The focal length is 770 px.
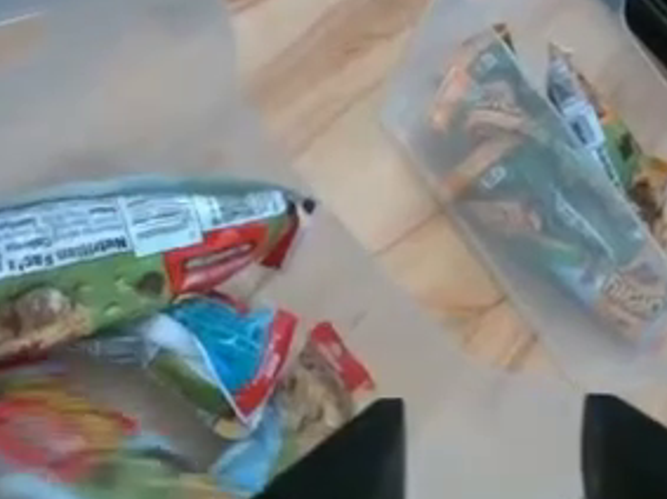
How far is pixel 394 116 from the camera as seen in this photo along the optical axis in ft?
1.154

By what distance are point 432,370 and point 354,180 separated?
0.088m

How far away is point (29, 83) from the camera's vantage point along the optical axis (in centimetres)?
28.4

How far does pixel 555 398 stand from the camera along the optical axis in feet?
1.044

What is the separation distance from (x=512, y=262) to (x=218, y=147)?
138 millimetres

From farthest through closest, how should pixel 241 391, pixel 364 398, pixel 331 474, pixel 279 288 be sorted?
pixel 279 288
pixel 364 398
pixel 241 391
pixel 331 474

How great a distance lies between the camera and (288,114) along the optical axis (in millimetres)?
330

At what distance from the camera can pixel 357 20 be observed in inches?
14.96

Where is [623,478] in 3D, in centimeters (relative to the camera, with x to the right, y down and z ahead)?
(3.3, 2.6, 8.2)

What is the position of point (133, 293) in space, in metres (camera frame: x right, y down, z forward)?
(-0.053, 0.012, 0.212)

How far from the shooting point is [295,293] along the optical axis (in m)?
0.289

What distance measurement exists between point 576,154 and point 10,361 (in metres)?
0.223

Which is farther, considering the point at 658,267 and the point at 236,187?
the point at 658,267

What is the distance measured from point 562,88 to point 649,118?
13.0 cm

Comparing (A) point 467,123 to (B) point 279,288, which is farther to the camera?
(A) point 467,123

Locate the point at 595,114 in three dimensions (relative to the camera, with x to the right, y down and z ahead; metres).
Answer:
(0.126, -0.065, 0.359)

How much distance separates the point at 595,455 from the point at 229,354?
14.8cm

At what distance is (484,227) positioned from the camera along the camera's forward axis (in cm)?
34.2

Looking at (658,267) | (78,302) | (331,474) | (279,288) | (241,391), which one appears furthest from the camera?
(658,267)

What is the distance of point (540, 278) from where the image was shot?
341mm

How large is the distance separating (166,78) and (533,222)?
163 millimetres

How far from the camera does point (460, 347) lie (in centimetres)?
31.0
